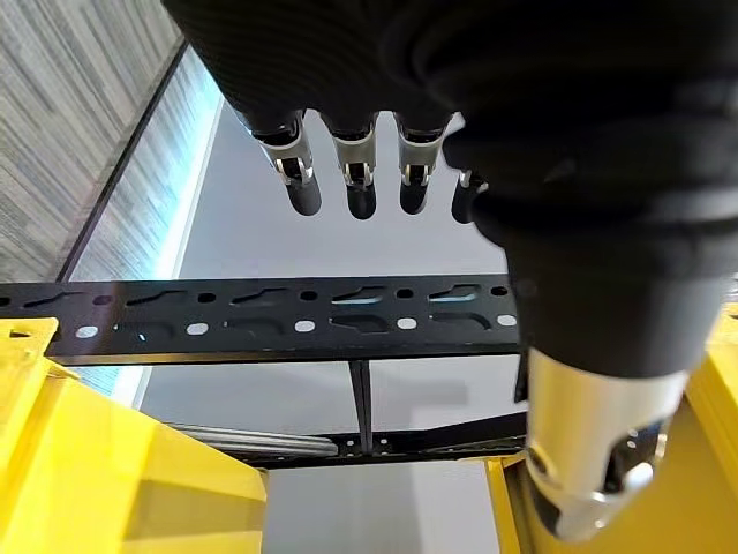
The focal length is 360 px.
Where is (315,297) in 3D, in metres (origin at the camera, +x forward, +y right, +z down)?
(0.219, -0.038, 0.000)

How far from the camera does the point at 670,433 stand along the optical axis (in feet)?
0.875

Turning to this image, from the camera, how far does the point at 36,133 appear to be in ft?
2.516

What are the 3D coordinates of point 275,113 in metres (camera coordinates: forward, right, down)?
(0.091, -0.026, -0.046)

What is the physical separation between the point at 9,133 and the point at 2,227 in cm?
19.3

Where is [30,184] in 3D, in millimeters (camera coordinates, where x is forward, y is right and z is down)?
(753, -727, -238)

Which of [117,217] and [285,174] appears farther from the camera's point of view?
[117,217]

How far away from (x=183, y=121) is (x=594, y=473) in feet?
4.955

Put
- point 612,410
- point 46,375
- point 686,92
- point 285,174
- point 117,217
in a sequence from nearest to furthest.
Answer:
point 686,92 → point 612,410 → point 285,174 → point 46,375 → point 117,217

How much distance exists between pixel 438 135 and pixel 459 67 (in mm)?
101

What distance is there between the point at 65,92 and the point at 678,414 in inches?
48.67

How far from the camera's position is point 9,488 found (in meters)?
0.161

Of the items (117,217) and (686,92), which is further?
(117,217)

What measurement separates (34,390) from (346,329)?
6.19 inches

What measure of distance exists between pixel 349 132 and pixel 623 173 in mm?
117

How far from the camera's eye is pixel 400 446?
58.9cm

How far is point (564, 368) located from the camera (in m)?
0.064

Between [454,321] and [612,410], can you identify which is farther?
[454,321]

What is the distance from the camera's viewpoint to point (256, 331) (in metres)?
0.203

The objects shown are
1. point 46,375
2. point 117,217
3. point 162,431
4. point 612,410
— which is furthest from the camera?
point 117,217

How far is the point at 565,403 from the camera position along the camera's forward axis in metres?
0.068

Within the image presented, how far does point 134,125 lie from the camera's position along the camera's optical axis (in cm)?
105.2

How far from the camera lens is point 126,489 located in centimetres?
23.0
